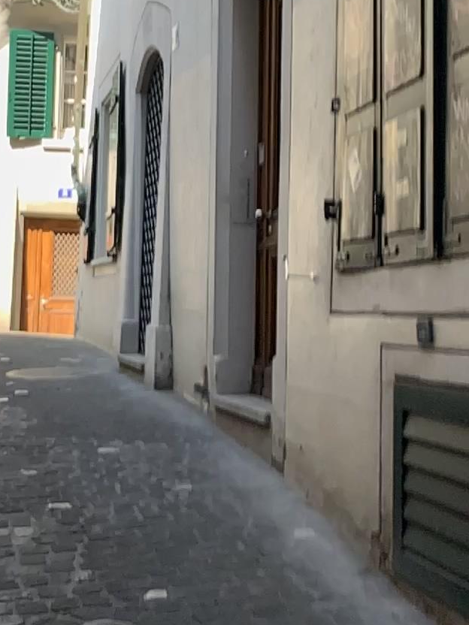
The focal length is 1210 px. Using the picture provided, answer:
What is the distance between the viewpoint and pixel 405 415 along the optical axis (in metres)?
3.95

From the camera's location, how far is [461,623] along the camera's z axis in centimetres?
348

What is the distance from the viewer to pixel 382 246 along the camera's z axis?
4.21 m

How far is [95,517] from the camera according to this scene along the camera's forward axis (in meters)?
4.73

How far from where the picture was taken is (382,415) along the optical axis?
13.5 feet

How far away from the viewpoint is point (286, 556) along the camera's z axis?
4305 millimetres
